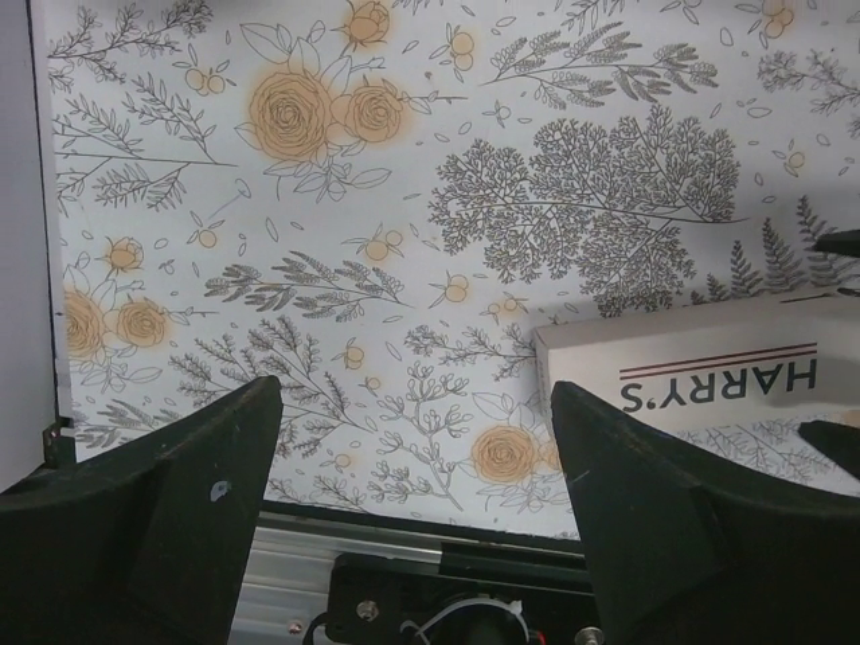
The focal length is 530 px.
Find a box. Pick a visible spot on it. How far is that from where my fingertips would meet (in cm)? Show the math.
Where the fingertips would meet: pixel (414, 391), depth ≈ 14.9 cm
Box: pixel (769, 356), depth ≈ 25.6 cm
Forward = object depth - fingertip depth = 25.6 - 14.9 = 10.7 cm
Right of the fingertips ≈ 17.3 cm
Down from the fingertips ≈ -0.4 cm
Distance = √(forward² + right² + down²) = √(10.7² + 17.3² + (-0.4)²) = 20.3 cm
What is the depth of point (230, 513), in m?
0.11
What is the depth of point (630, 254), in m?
0.28
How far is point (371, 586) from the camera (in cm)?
34.5
